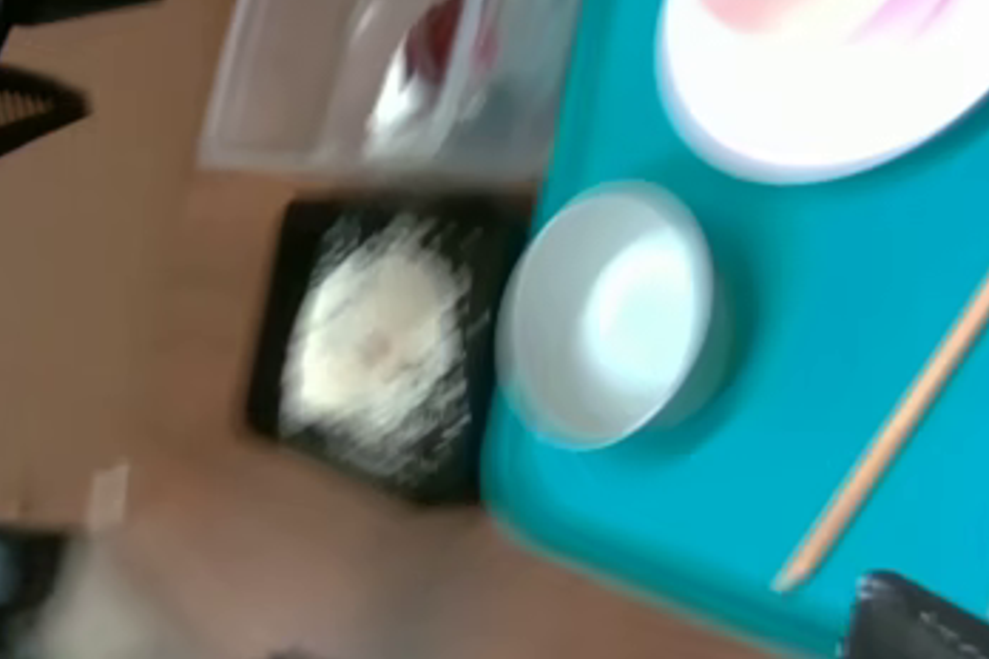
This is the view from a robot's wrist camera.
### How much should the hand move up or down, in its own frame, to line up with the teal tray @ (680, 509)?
19.8 centimetres down

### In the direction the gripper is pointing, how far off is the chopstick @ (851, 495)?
21.9 centimetres

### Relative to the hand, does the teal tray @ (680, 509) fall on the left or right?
right

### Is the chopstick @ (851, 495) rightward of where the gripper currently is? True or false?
true

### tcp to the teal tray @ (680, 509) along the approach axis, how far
26.8 centimetres

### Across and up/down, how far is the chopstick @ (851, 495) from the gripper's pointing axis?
17.0 centimetres to the right, 15.3 centimetres down

